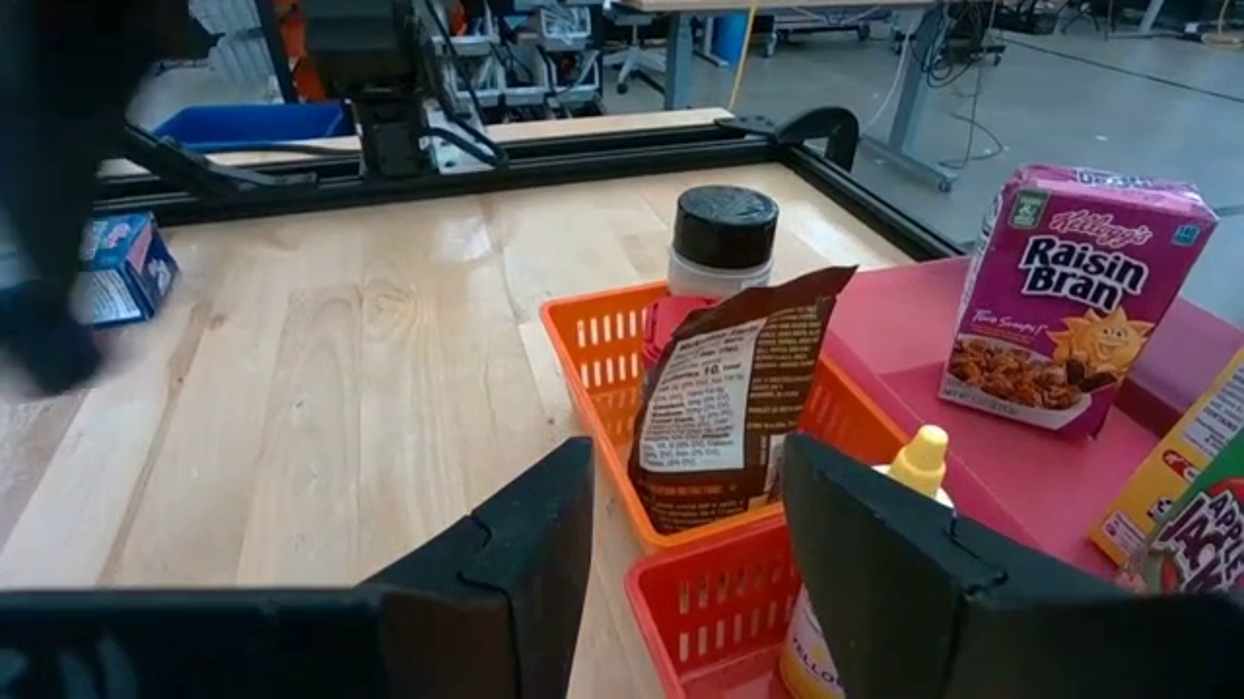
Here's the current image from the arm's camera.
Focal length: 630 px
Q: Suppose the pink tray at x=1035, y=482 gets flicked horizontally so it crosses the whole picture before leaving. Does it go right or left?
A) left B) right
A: A) left
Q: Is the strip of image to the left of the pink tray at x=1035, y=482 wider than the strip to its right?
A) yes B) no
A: A) yes
